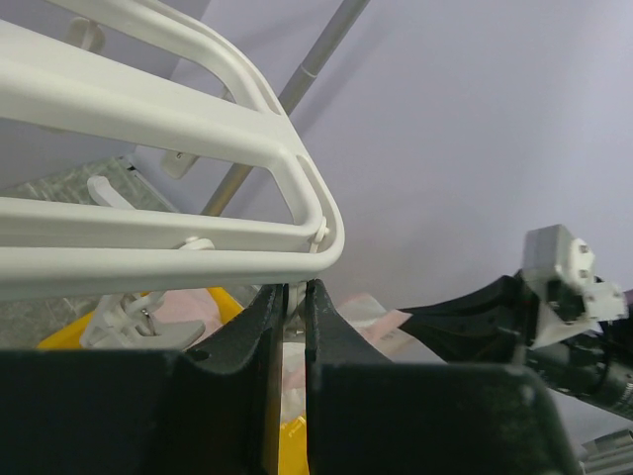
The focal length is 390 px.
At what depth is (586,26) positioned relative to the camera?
1.479ft

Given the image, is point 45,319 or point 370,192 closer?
point 45,319

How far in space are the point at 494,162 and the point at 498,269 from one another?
0.560ft

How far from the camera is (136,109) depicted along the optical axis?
11.3cm

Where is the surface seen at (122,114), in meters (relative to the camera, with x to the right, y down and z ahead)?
(-0.055, -0.036, 0.110)

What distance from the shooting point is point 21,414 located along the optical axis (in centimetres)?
3.1

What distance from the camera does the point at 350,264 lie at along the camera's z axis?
2.270ft

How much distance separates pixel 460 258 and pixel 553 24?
0.335 m

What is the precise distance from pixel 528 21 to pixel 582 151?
180mm

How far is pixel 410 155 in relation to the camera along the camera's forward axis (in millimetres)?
578

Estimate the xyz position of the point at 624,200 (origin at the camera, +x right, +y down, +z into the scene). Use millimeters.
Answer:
(413, -53, 510)

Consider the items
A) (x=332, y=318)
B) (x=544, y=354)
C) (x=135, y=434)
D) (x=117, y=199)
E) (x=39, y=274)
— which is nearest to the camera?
(x=135, y=434)

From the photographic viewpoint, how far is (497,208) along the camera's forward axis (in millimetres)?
568

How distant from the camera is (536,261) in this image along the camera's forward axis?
245 mm

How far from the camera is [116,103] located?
10.8 centimetres

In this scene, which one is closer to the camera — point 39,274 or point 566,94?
point 39,274

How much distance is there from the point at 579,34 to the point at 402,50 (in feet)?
0.681

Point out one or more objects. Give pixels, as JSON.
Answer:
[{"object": "small white clip", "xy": [293, 297]}]
